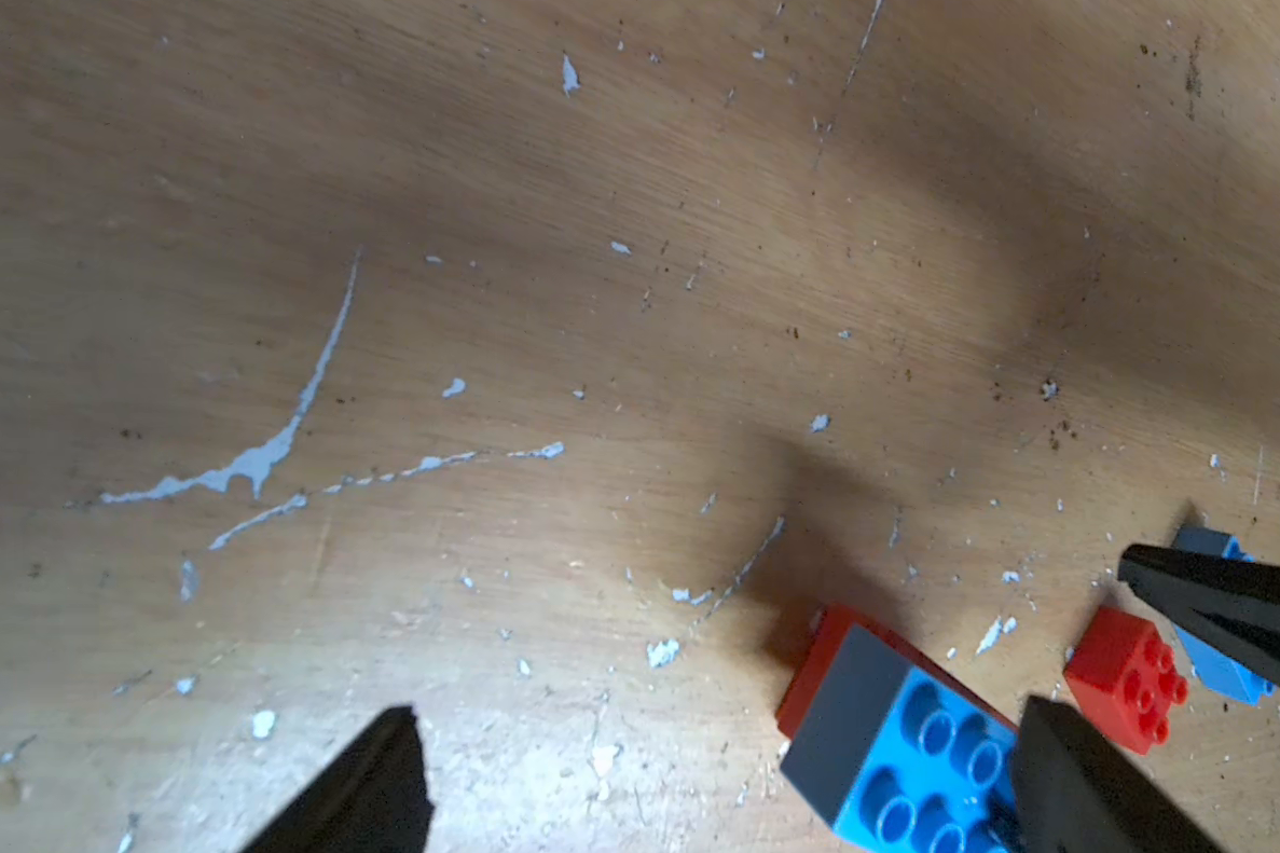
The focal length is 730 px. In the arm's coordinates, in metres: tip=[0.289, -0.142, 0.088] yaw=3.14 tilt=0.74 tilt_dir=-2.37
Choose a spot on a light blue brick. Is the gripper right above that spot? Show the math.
Light blue brick: pixel (897, 758)
Spot straight below the gripper: (512, 574)
Offset right in the picture ≈ 0.067 m
Offset up in the picture ≈ -0.035 m
Picture right, in the arm's axes = (cos(yaw), sin(yaw)) = (cos(3.14), sin(3.14)) = (-1.000, 0.002)
Picture up, in the arm's axes = (-sin(yaw), cos(yaw)) = (-0.002, -1.000)
Move = offset right · picture right + offset up · picture up = 0.067 · (-1.000, 0.002) + (-0.035) · (-0.002, -1.000) = (-0.067, 0.035) m
New position = tip + move = (0.289, -0.142) + (-0.067, 0.035) = (0.222, -0.107) m
Length of the move = √((-0.067)² + 0.035²) = 0.076 m
Lined up (within 0.02 m)? 0.076 ≥ 0.02, so no
